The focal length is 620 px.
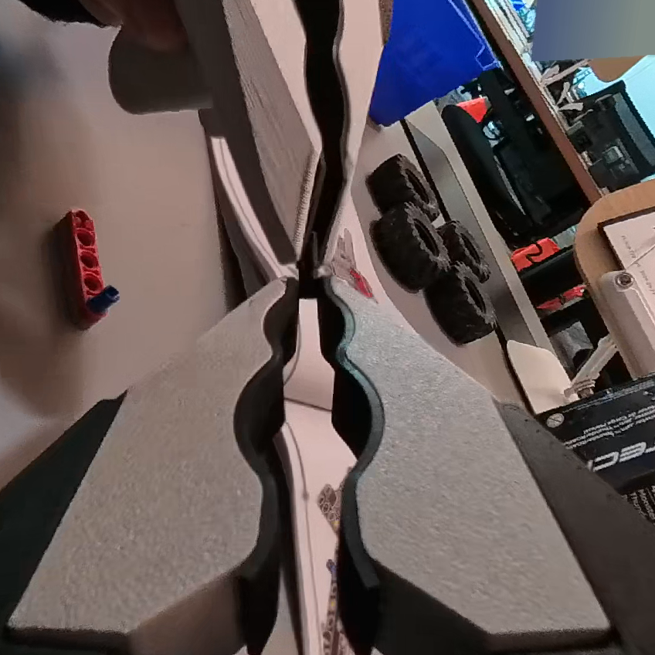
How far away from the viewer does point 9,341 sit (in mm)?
159

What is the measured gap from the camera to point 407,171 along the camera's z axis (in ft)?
1.499

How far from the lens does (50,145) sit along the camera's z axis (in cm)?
20.6

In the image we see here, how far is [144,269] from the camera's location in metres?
0.215

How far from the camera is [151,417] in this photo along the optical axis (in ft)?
0.296

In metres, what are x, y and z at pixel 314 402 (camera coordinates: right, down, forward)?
(-0.006, 0.030, 0.246)

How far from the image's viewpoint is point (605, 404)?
0.382m

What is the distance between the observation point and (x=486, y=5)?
195.9 cm

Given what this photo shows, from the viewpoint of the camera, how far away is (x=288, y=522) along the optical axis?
210 millimetres

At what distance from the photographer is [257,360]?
4.04 inches
